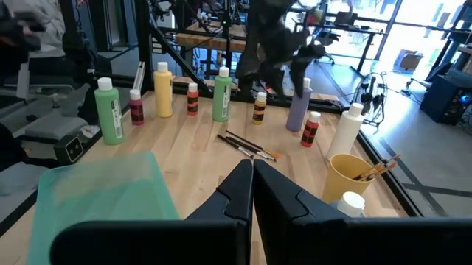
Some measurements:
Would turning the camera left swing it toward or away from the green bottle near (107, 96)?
toward
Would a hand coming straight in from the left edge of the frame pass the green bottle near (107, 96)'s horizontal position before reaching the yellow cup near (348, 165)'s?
yes
